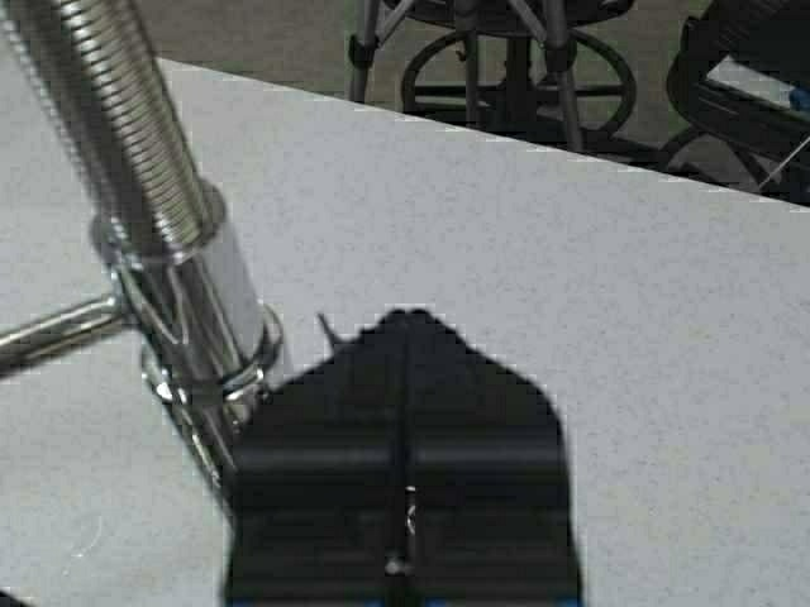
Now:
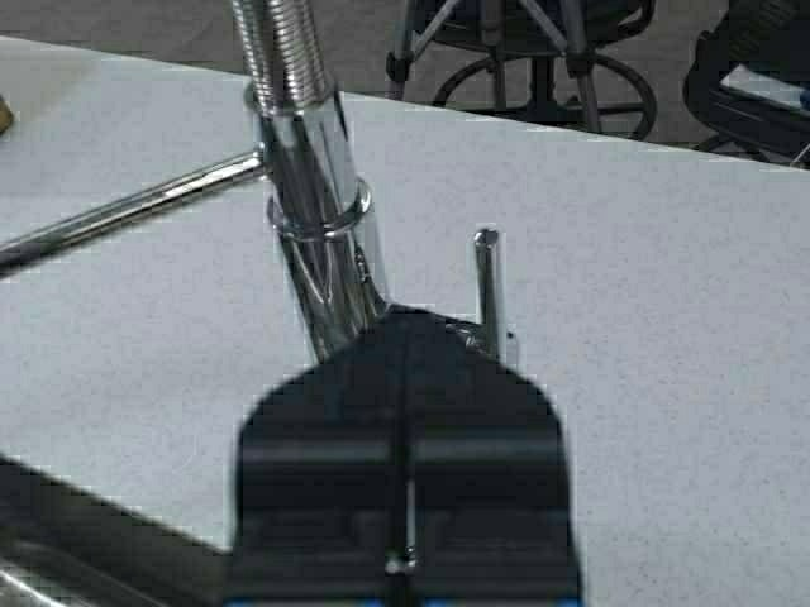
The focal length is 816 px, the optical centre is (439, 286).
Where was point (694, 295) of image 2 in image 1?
[680, 355]
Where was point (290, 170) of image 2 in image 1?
[166, 322]
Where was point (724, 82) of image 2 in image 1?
[712, 76]
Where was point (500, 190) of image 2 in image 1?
[467, 216]
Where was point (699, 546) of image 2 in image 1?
out of view
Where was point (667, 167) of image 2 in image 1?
[654, 196]
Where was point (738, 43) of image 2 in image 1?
[727, 32]
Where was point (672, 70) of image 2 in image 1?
[654, 50]
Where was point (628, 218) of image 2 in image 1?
[609, 256]
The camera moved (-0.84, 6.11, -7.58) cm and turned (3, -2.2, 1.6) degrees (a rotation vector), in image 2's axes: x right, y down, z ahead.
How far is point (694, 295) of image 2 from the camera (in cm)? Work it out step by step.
Same point in image 1: (680, 355)
Lens distortion: small
With the camera's turn undone = (680, 355) rotated by (-3, 2.2, -1.6) degrees = (718, 392)
Parallax in y = 392 - 295 = 97 px
Pixels from centre = 392 - 286 = 106 px
Depth = (focal length * move down - pixels from centre * move ahead) / parallax = (816 * 6.11 - 106 * (-7.58)) / 97 = (4985.76 - (-803.48)) / 97 = 5789.24 / 97 = 59.7 cm
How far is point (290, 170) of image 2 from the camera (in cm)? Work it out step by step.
Same point in image 1: (166, 322)
Lens distortion: small
With the camera's turn undone = (166, 322) rotated by (-3, 2.2, -1.6) degrees = (201, 371)
Parallax in y = 371 - 170 = 201 px
Pixels from centre = 371 - 286 = 85 px
Depth = (focal length * move down - pixels from centre * move ahead) / parallax = (816 * 6.11 - 85 * (-7.58)) / 201 = (4985.76 - (-644.3)) / 201 = 5630.06 / 201 = 28.0 cm
